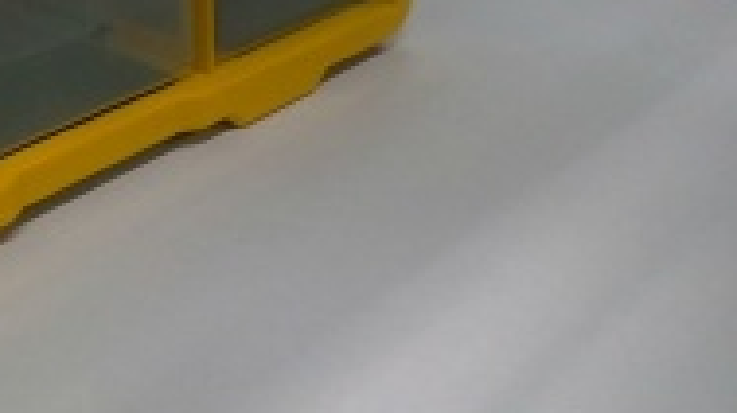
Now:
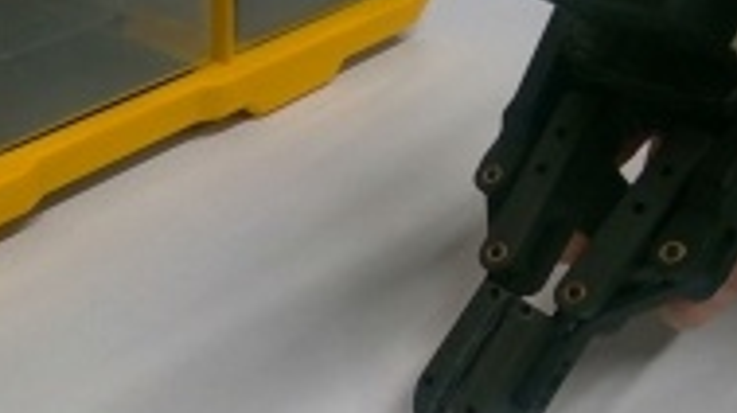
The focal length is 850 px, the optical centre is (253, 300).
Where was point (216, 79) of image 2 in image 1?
[197, 91]
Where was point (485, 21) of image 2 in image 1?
[468, 29]
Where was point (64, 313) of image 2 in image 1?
[45, 325]
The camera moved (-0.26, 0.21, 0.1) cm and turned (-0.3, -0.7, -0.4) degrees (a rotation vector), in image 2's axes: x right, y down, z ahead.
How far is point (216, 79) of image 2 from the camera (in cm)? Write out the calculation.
In image 1: (197, 91)
Lens distortion: small
Without the rotation = (197, 91) rotated by (0.3, 0.7, 0.4) degrees = (209, 86)
Parallax in x = 209 - 216 = -7 px, too small to triangulate
Depth by eye ≈ 33.4 cm
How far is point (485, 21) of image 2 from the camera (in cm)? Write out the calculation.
In image 1: (468, 29)
Lens distortion: small
Without the rotation = (468, 29) rotated by (0.3, 0.7, 0.4) degrees = (481, 25)
Parallax in x = 481 - 485 = -4 px, too small to triangulate
Depth by eye ≈ 44.1 cm
